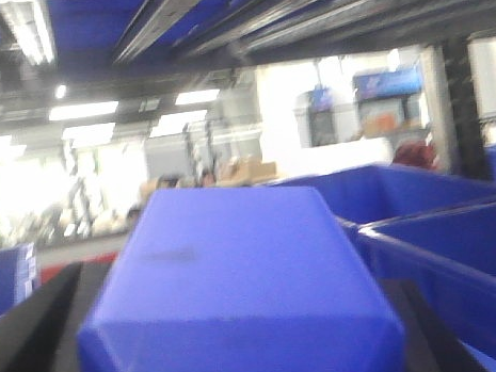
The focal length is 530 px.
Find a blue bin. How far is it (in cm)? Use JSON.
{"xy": [241, 335], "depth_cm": 7.2}
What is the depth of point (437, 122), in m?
1.273
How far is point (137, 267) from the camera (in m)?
0.088
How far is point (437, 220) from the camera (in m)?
0.823
